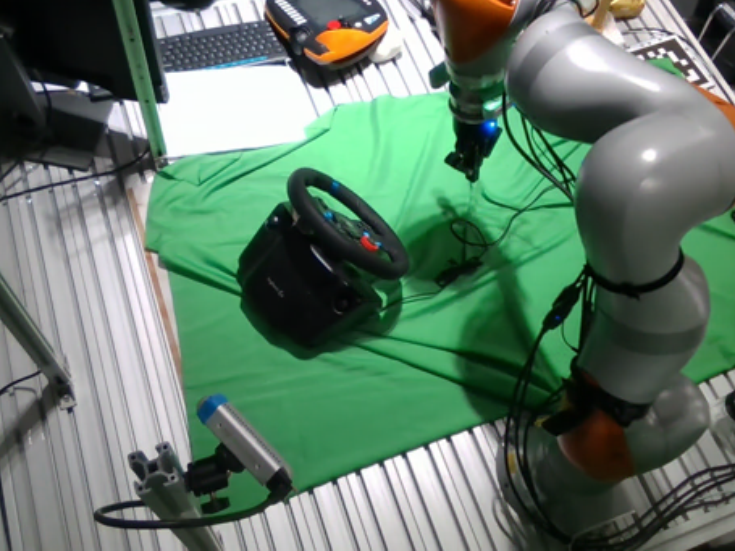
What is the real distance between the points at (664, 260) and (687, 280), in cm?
5.5
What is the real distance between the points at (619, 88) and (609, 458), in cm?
46.4
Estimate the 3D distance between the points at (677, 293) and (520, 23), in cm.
44.1
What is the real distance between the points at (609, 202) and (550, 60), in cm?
21.6
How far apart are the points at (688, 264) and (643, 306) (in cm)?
6.9
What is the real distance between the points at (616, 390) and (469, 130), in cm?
49.8
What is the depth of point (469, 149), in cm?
125.0
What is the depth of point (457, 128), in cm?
122.7
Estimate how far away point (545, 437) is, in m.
1.020
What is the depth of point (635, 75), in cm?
85.2
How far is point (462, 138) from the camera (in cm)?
123.1
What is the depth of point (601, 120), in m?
0.877
